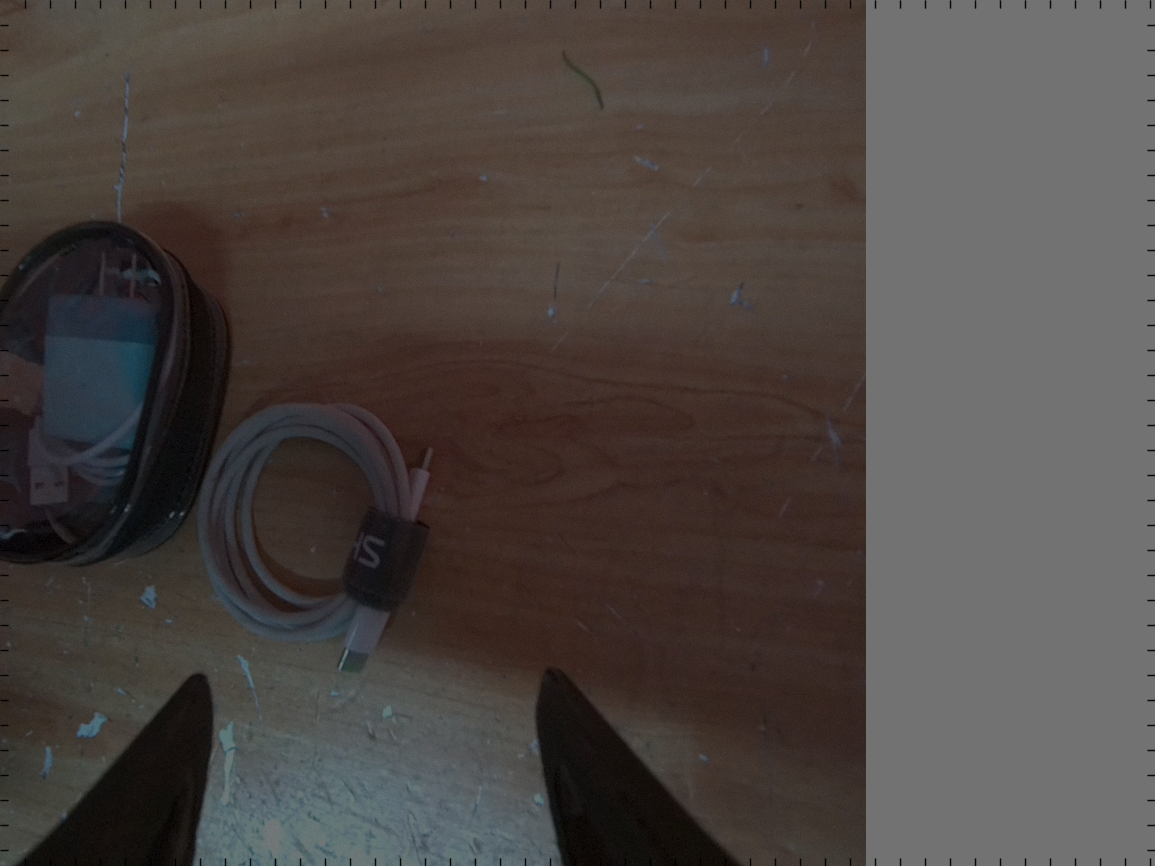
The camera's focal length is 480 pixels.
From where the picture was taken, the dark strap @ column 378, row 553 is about 13.5 cm away.
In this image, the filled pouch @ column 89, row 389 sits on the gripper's left.
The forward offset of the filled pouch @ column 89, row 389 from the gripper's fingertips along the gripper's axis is 8.3 cm.
